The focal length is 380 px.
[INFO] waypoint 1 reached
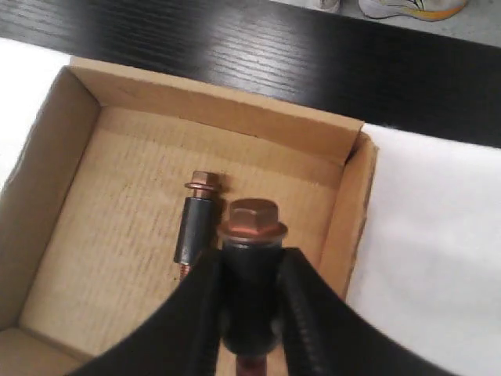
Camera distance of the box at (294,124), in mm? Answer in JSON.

{"value_mm": 186}

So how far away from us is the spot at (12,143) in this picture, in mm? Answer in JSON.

{"value_mm": 236}

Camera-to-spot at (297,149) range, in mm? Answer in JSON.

{"value_mm": 208}

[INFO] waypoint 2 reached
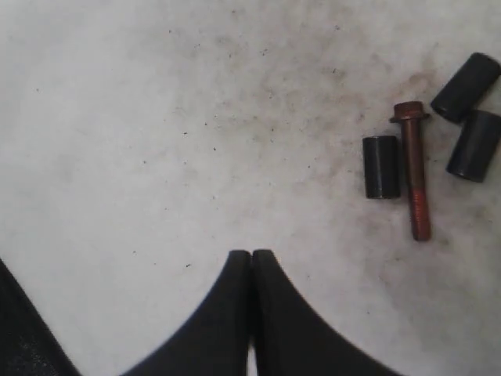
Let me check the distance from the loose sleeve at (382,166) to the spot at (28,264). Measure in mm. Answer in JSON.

{"value_mm": 285}

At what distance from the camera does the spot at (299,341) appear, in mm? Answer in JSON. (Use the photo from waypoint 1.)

{"value_mm": 85}

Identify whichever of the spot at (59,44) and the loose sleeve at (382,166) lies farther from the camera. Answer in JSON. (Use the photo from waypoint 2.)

{"value": "spot at (59,44)"}

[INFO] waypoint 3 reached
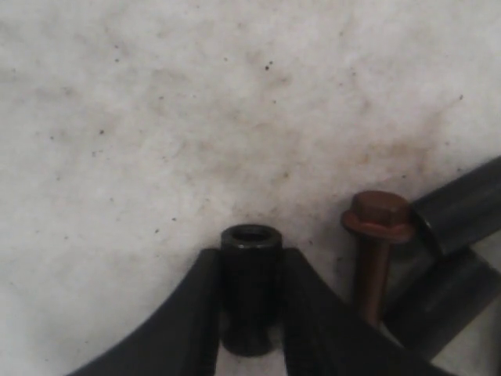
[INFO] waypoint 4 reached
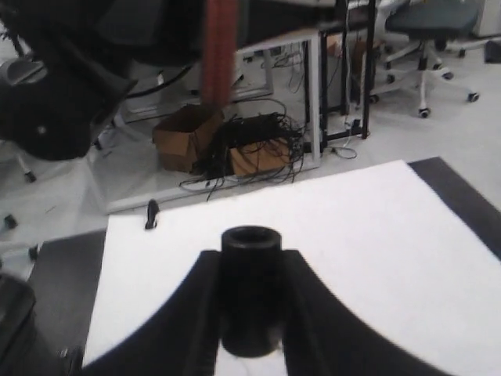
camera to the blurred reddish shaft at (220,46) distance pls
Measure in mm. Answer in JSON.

{"value_mm": 99}

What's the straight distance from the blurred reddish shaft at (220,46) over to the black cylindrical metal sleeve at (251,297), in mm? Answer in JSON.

{"value_mm": 67}

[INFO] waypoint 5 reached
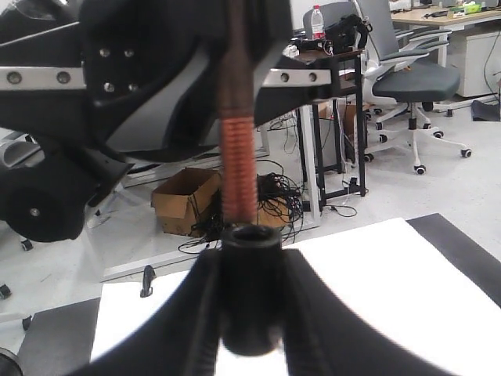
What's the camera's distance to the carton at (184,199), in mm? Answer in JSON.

{"value_mm": 2015}

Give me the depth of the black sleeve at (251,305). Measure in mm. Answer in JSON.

{"value_mm": 102}

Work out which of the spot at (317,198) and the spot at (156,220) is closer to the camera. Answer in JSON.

{"value": "spot at (317,198)"}

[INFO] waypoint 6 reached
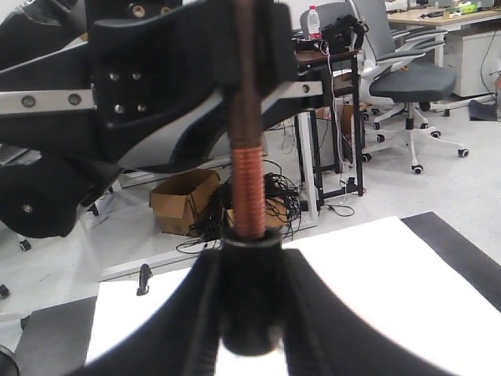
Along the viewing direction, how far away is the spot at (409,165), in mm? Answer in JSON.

{"value_mm": 2396}

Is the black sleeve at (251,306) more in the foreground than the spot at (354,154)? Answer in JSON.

{"value": true}

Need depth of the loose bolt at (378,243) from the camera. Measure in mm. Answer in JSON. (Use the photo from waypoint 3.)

{"value_mm": 107}

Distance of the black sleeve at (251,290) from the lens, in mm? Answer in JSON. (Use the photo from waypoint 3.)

{"value_mm": 105}

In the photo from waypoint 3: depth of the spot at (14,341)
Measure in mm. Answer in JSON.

{"value_mm": 124}

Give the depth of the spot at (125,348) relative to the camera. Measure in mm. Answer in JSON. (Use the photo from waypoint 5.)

{"value_mm": 68}

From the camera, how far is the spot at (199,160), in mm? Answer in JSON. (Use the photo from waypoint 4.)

{"value_mm": 2109}

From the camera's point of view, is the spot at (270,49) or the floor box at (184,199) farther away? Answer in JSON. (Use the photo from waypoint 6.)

{"value": "floor box at (184,199)"}

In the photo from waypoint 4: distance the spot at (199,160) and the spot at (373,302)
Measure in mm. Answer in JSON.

{"value_mm": 1660}

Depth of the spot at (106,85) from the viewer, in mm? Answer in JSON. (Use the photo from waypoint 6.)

{"value_mm": 148}

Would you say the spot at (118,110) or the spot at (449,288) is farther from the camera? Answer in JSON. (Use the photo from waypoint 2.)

{"value": "spot at (118,110)"}

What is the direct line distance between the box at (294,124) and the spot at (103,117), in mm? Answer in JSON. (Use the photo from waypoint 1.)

{"value_mm": 116}

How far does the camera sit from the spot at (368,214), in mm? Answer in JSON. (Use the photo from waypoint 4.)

{"value_mm": 669}

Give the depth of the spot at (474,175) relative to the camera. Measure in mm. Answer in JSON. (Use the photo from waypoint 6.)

{"value_mm": 2173}

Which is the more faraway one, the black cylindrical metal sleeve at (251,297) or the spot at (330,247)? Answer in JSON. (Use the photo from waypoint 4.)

{"value": "spot at (330,247)"}

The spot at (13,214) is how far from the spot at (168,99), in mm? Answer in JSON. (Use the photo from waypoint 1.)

{"value_mm": 96}

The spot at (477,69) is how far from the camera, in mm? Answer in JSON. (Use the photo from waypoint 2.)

{"value_mm": 194}

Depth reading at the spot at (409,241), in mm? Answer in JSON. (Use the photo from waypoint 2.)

{"value_mm": 214}

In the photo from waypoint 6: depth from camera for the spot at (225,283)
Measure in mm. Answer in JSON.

{"value_mm": 106}

